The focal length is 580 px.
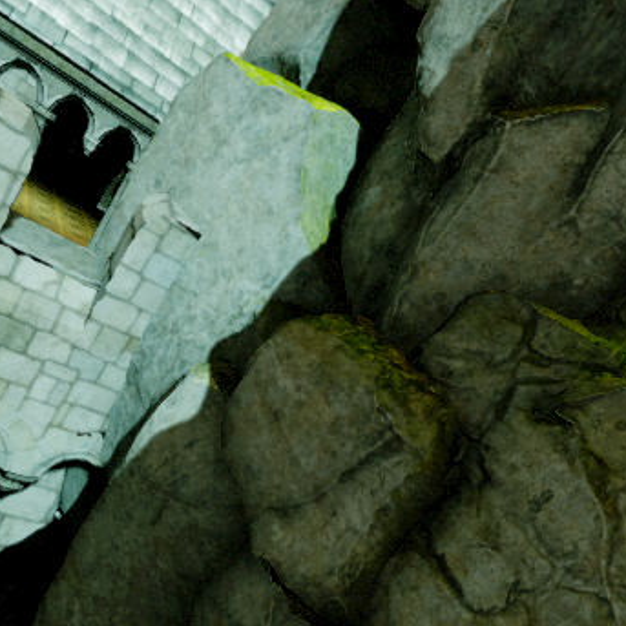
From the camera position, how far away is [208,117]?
6.27 metres

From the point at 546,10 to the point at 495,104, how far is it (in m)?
0.83

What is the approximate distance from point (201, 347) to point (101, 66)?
738 centimetres

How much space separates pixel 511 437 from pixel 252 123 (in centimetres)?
390

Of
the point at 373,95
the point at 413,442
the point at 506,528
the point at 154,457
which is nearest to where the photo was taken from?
the point at 506,528

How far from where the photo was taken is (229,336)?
5.88 m

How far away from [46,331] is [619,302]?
5.28 m

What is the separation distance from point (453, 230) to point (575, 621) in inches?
127

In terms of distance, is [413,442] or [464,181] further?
[464,181]

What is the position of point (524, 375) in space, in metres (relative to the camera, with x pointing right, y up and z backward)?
(1.66, -0.51, -4.66)

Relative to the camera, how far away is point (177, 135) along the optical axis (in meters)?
6.44

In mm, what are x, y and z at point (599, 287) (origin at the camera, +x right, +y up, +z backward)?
(2379, 182, -5047)

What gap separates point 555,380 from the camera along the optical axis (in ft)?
14.9

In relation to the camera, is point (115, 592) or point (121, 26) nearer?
point (115, 592)

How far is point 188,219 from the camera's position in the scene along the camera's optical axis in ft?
20.1

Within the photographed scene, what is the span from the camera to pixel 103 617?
583 cm

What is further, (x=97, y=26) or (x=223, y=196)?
(x=97, y=26)

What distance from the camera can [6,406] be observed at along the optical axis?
5.91m

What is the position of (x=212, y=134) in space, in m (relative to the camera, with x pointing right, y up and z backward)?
(-1.05, 1.80, -6.20)

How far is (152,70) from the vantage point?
11.9 metres

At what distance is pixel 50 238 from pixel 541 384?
16.6ft

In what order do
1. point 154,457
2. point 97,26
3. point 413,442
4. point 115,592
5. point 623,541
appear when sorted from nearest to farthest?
point 623,541 < point 413,442 < point 154,457 < point 115,592 < point 97,26

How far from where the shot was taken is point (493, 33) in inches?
215
